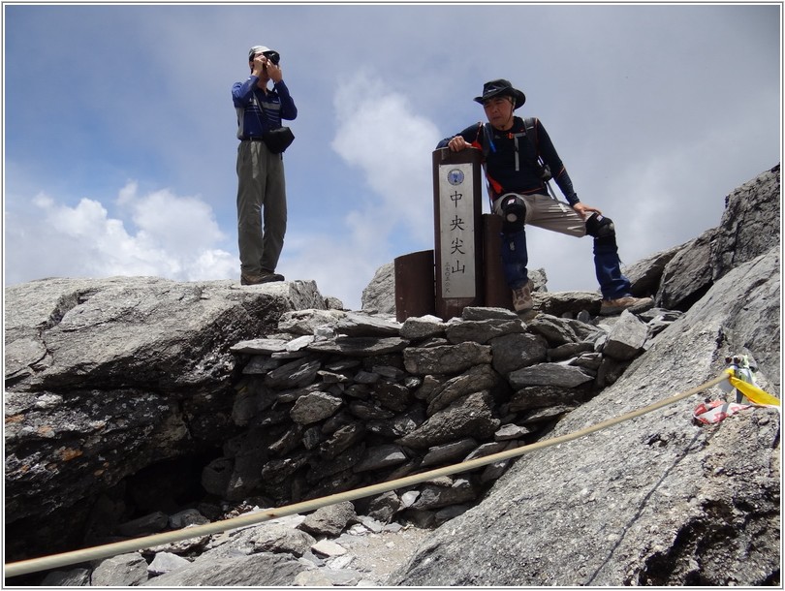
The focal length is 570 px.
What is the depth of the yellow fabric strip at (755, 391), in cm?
353.5
